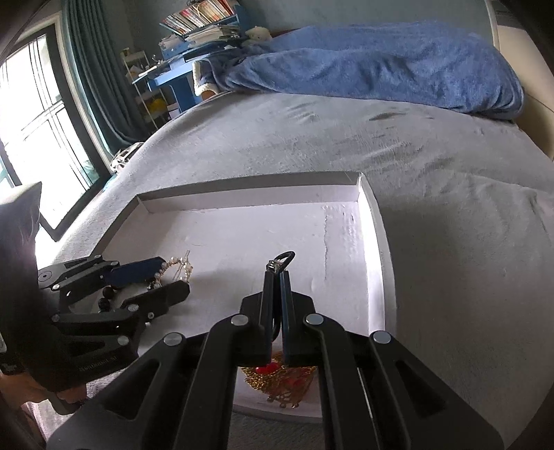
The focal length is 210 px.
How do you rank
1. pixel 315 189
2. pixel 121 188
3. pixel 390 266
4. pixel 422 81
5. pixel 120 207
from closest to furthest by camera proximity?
pixel 390 266
pixel 315 189
pixel 120 207
pixel 121 188
pixel 422 81

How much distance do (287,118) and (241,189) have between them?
307 millimetres

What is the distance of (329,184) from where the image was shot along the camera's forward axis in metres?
0.195

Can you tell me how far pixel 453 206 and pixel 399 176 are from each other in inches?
3.15

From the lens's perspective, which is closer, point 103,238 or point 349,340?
point 349,340

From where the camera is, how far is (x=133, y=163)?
442 millimetres

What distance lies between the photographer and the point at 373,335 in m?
0.068

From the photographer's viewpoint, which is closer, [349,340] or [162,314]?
[349,340]

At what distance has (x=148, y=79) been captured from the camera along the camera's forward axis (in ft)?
3.680

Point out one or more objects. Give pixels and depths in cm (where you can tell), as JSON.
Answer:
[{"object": "tray", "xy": [375, 221], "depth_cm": 14.3}, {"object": "chain", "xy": [287, 380]}]

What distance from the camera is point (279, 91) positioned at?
2.290ft

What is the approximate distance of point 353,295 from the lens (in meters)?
0.140

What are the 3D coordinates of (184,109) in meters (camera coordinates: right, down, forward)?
(-0.770, -1.007, 1.507)

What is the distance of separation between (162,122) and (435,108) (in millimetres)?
2135

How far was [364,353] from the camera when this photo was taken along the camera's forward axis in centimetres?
6.4

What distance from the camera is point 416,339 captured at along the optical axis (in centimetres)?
10.6

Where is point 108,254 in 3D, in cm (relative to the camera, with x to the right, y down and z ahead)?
(-20.9, 3.4, 20.8)

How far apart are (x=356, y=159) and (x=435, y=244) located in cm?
16.5
